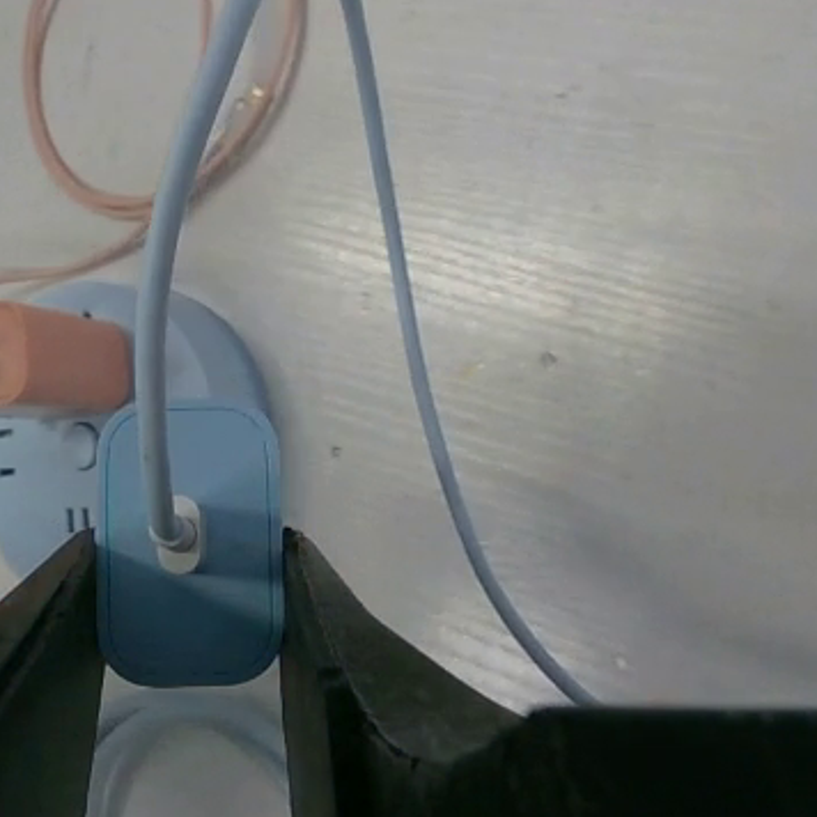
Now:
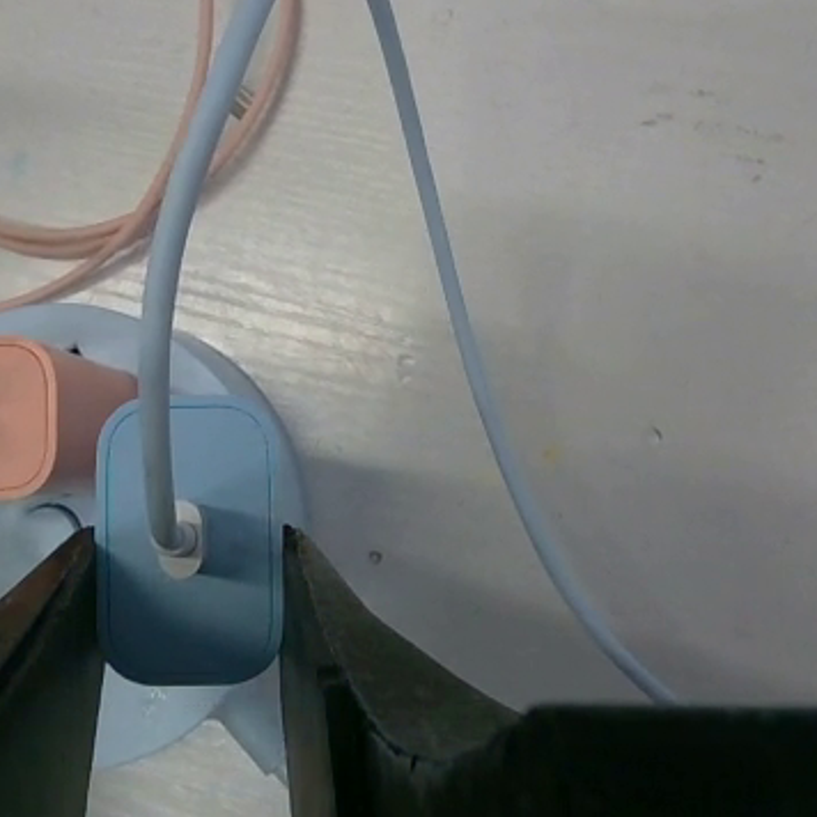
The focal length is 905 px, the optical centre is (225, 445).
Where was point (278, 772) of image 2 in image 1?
hidden
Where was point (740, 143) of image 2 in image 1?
[635, 107]
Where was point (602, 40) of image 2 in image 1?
[528, 25]
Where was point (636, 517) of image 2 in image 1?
[531, 427]
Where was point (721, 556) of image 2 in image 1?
[597, 462]
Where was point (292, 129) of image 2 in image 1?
[294, 114]
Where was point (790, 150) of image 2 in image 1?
[678, 111]
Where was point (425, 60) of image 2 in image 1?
[392, 52]
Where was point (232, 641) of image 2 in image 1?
moved
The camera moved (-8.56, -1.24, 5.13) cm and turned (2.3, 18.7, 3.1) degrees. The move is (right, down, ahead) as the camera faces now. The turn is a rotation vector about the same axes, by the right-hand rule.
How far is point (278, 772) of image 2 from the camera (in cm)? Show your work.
Match in image 1: hidden, so can't triangulate
Depth by eye ≈ 20.2 cm
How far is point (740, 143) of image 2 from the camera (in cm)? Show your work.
Match in image 1: (635, 107)
Lens distortion: small
Without the rotation = (635, 107) rotated by (-2.3, -18.7, -3.1) degrees = (296, 162)
Disparity in x = 296 - 740 = -444 px
Pixels from centre = 296 - 225 = 71 px
Depth = (focal length * move right - pixels from centre * move ahead) / disparity = (905 * (-8.56) - 71 * 5.13) / (-444) = (-7746.8 - 364.23) / (-444) = -8111.03 / (-444) = 18.3 cm
